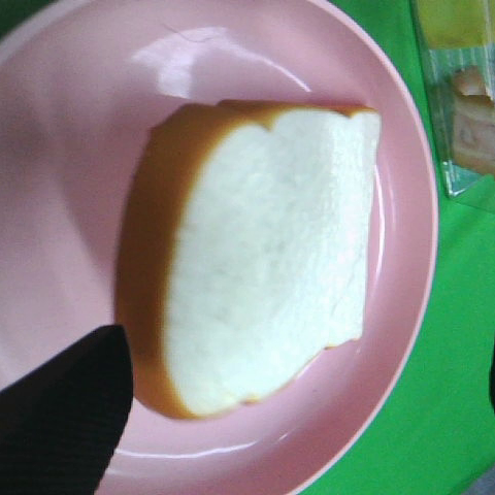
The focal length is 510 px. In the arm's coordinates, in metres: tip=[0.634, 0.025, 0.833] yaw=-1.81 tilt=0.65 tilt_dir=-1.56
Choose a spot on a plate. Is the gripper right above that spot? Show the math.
Plate: pixel (79, 81)
Spot straight below the gripper: (158, 262)
Error right in the picture ≈ -0.025 m
Error up in the picture ≈ 0.064 m
Picture right, in the arm's axes = (cos(yaw), sin(yaw)) = (cos(-1.81), sin(-1.81)) = (-0.237, -0.972)
Picture up, in the arm's axes = (-sin(yaw), cos(yaw)) = (0.972, -0.237)
Move = error right × picture right + error up × picture up = -0.025 × (-0.237, -0.972) + 0.064 × (0.972, -0.237) = (0.068, 0.009) m
New position = tip + move = (0.634, 0.025) + (0.068, 0.009) = (0.702, 0.034) m
Distance to move = √(0.068² + 0.009²) = 0.069 m
Lined up (within 0.02 m)? 0.069 ≥ 0.02, so no
